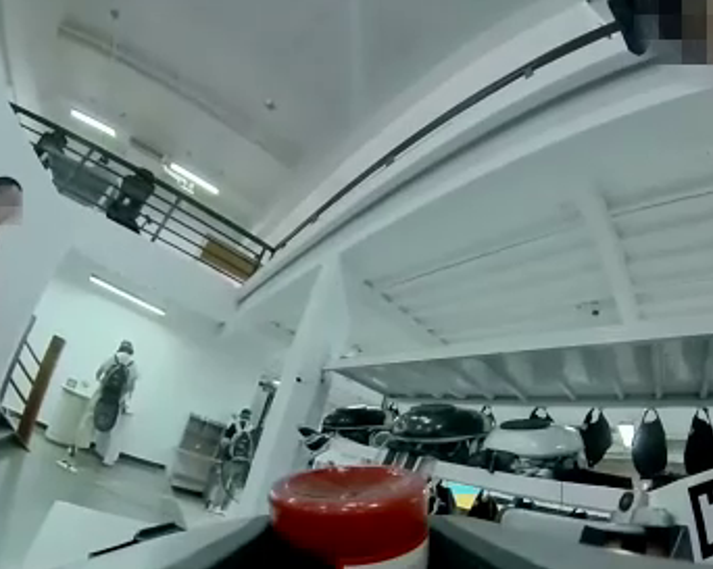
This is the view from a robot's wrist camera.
Seen from the camera, the spot at pixel (x=451, y=361) lies at a depth of 1.13m.
How much farther the spot at pixel (x=584, y=301) is than the spot at pixel (x=355, y=374) from the camera: 0.44m.
Of the pair the spot at pixel (x=320, y=271) and the spot at pixel (x=340, y=524), the one farther out is the spot at pixel (x=320, y=271).
The depth at the spot at pixel (x=395, y=380) is 1.55m.
